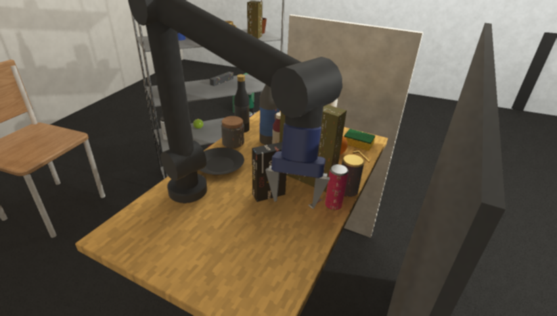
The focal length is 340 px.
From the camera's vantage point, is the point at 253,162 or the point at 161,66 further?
the point at 253,162

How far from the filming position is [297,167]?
2.127ft

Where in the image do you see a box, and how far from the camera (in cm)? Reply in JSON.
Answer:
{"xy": [260, 174], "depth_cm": 99.1}

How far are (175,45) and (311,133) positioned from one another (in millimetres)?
437

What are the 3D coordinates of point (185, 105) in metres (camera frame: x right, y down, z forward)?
(-0.248, -0.139, 0.910)

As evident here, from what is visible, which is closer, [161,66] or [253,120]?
[161,66]

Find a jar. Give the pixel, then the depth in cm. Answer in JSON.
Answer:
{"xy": [232, 132], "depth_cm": 125.6}

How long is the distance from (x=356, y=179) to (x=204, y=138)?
58.14 inches

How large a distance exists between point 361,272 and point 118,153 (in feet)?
6.664

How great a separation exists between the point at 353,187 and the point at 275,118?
15.98 inches

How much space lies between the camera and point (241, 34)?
66.4cm

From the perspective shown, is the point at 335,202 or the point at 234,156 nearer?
the point at 335,202

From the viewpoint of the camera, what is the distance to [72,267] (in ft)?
5.817

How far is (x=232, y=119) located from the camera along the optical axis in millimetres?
1283

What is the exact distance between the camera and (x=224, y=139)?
128.5cm

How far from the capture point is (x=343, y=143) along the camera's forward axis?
1.246 metres

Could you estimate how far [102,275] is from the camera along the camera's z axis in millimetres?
1739

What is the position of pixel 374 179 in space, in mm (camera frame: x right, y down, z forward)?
(515, 114, 1828)

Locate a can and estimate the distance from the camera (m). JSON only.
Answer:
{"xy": [336, 187], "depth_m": 0.972}

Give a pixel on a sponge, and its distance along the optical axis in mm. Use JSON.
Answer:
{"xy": [359, 139], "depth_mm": 1314}

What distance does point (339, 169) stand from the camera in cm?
96.8
